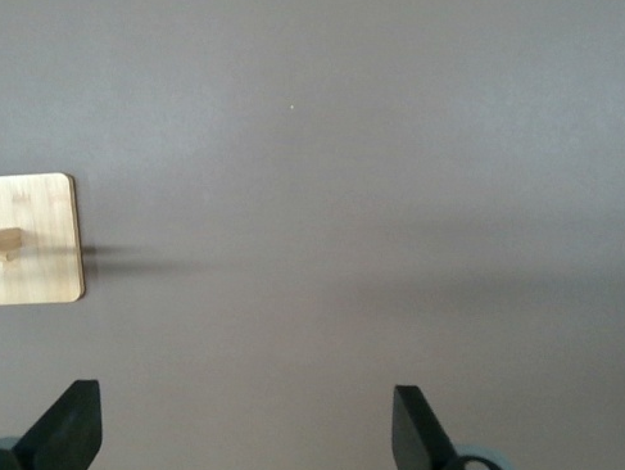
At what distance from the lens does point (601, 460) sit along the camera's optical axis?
0.668 meters

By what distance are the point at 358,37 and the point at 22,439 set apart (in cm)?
55.8

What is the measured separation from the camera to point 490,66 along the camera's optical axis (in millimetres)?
594

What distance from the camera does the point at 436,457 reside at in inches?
4.69

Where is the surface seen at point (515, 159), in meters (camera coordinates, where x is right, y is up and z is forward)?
(0.242, 0.090, 0.611)

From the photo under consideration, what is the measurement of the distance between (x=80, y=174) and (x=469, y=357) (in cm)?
53.3

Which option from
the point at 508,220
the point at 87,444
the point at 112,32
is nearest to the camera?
the point at 87,444

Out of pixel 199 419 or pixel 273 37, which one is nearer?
pixel 273 37

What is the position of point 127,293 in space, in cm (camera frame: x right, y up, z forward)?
(-23.1, -7.3, 60.9)

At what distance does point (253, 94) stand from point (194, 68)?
0.076 metres

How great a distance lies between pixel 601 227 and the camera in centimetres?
62.8

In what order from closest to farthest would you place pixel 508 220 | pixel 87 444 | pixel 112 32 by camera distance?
1. pixel 87 444
2. pixel 112 32
3. pixel 508 220

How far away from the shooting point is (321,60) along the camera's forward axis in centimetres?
58.4

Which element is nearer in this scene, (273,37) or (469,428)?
(273,37)

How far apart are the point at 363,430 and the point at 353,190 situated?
1.010 ft

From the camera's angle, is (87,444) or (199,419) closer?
(87,444)

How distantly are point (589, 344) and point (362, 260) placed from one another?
1.004 feet

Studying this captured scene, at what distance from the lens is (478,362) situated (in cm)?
64.2

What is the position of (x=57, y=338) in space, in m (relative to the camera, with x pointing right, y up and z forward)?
(-0.325, -0.132, 0.612)

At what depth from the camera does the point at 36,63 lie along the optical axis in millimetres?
566

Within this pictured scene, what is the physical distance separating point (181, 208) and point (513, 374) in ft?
1.525

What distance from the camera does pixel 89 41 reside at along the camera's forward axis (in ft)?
1.858

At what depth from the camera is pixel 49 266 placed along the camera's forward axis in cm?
59.0
